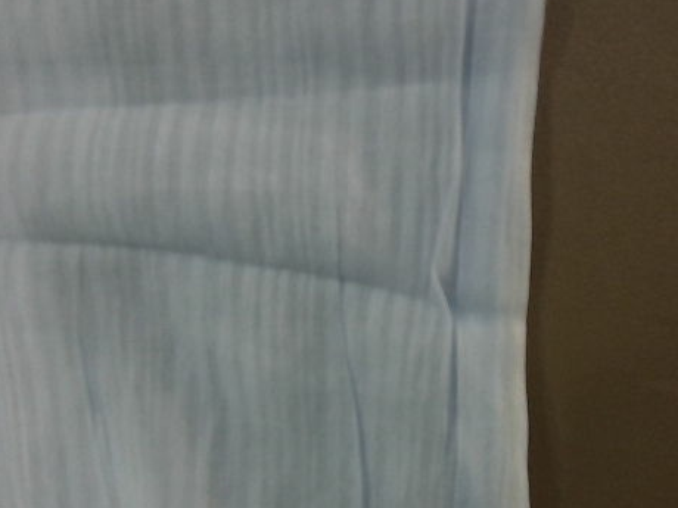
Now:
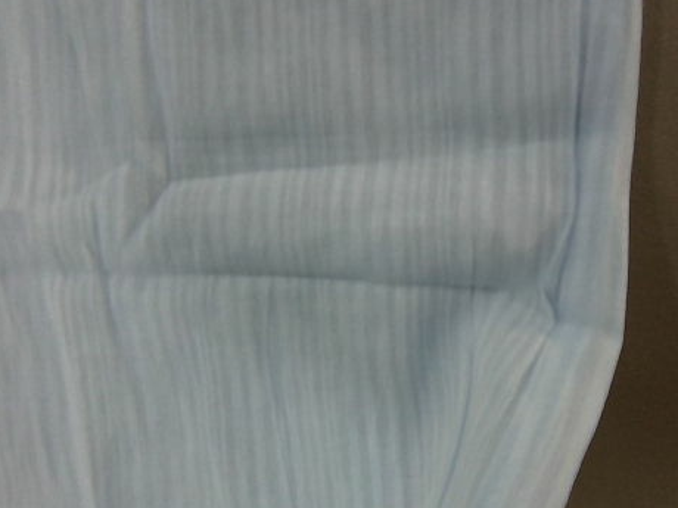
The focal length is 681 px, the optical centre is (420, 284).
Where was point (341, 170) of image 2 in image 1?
[168, 110]
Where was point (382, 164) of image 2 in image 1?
[222, 104]
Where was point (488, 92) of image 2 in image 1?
[357, 14]
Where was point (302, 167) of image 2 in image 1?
[119, 104]
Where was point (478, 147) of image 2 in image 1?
[344, 87]
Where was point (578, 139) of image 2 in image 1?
[469, 80]
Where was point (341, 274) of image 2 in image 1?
[170, 245]
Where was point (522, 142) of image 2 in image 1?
[399, 81]
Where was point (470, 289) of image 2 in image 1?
[336, 271]
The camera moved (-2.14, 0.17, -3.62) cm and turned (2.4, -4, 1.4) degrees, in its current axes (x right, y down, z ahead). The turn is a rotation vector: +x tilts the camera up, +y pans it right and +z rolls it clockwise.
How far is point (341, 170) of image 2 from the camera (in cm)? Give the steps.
Match in image 1: (168, 110)
Lens distortion: small
With the camera's turn undone = (168, 110) rotated by (-2.4, 4, -1.4) degrees = (219, 149)
Disparity in x = 219 - 341 = -122 px
Pixels from centre = 219 - 420 = -201 px
Depth = (focal length × move right - pixels from centre × move ahead) / disparity = (681 × (-2.14) - (-201) × (-3.62)) / (-122) = (-1457.34 - 727.62) / (-122) = -2184.96 / (-122) = 17.9 cm
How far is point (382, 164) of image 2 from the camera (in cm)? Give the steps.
Match in image 1: (222, 104)
Lens distortion: small
With the camera's turn undone = (222, 104) rotated by (-2.4, 4, -1.4) degrees = (270, 141)
Disparity in x = 270 - 382 = -112 px
Pixels from centre = 270 - 420 = -150 px
Depth = (focal length × move right - pixels from centre × move ahead) / disparity = (681 × (-2.14) - (-150) × (-3.62)) / (-112) = (-1457.34 - 543) / (-112) = -2000.34 / (-112) = 17.9 cm
